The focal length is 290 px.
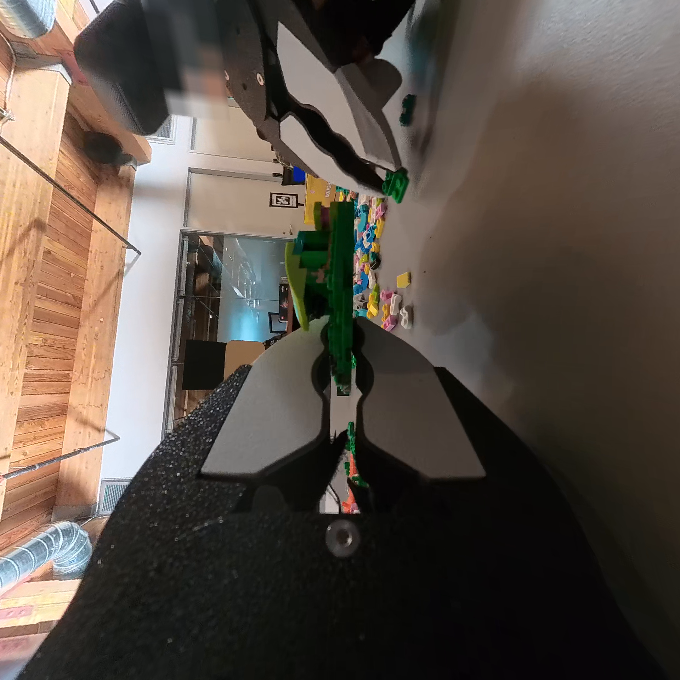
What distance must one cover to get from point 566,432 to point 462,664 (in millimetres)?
61

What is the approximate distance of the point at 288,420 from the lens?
0.249ft

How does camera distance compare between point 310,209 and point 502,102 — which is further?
point 310,209

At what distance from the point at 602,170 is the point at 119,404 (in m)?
4.558

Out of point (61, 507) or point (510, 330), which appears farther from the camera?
point (61, 507)

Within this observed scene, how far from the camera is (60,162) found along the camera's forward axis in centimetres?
316.7

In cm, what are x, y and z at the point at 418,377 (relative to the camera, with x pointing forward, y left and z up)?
(9.1, -2.5, -1.2)

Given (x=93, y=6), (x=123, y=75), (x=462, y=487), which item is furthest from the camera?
(x=93, y=6)

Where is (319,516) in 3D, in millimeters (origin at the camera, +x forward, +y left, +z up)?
(52, 4, -32)

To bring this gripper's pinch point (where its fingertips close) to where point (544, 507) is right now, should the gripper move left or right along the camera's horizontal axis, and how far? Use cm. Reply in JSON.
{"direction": "right", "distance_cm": 4.1}

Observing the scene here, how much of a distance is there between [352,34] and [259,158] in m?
5.097

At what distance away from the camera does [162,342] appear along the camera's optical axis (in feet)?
12.317

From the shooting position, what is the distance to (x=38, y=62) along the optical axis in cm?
267.2

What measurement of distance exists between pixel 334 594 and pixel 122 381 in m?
4.518

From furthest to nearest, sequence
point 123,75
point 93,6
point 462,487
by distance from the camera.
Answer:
1. point 93,6
2. point 123,75
3. point 462,487

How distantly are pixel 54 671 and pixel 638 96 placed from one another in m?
0.144

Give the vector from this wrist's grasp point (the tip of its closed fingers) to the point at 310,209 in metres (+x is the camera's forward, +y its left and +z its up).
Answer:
(0.483, 0.064, 0.277)

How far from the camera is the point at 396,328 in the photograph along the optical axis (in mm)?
206

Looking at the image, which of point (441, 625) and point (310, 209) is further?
point (310, 209)

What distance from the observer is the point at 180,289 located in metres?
3.940

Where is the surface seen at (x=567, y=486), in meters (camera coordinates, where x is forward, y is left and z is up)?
(0.074, -0.059, -0.038)

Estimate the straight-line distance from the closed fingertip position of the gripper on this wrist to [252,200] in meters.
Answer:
4.798

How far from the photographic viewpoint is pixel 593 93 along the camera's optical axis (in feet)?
0.233

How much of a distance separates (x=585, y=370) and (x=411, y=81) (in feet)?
0.712

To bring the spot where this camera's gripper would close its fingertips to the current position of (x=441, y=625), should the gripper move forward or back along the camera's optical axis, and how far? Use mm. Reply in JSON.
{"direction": "back", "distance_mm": 103}

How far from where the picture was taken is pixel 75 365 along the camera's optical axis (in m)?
3.456

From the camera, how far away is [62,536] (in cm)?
235.8
